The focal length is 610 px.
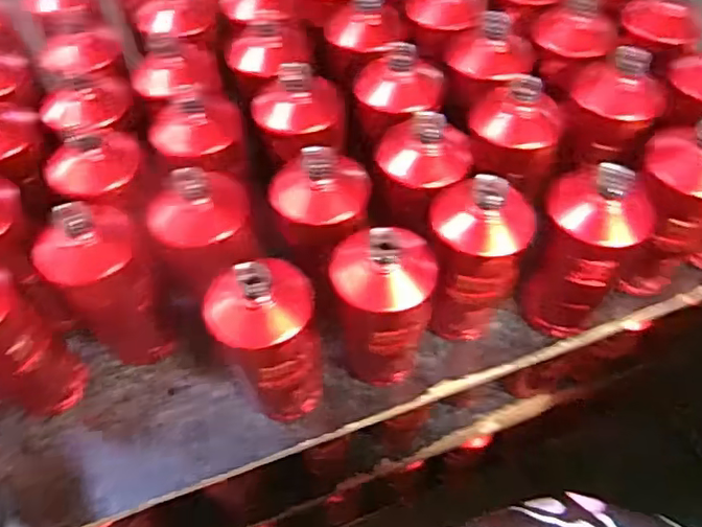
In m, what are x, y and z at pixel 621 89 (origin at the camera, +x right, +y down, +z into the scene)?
(0.260, -0.167, 0.595)

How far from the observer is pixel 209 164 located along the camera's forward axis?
1.882ft

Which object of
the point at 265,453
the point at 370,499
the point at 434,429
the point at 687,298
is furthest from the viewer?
the point at 370,499

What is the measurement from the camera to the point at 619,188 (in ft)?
1.661

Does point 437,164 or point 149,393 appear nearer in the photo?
point 437,164

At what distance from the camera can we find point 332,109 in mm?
614

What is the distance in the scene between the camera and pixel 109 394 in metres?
0.640

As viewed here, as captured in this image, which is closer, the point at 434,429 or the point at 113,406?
the point at 113,406

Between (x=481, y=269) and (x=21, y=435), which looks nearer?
(x=481, y=269)

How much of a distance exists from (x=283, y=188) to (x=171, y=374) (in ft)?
0.810

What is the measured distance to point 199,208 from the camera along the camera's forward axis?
0.526 m

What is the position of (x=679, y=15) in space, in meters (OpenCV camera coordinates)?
(0.342, -0.258, 0.644)

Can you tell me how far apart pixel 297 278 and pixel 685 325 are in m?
0.991

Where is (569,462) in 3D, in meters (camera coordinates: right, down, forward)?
(0.381, 0.346, 1.075)

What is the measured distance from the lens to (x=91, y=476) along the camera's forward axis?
0.616 metres

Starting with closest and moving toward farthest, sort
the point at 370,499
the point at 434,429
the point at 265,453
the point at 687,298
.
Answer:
1. the point at 265,453
2. the point at 687,298
3. the point at 434,429
4. the point at 370,499

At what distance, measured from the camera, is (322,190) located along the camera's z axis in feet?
1.783

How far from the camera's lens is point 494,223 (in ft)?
1.726

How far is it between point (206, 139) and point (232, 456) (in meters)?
0.318

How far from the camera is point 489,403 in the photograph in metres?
0.857

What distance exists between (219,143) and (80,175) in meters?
0.134

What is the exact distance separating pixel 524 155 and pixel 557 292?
141mm

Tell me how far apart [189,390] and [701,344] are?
0.993 m
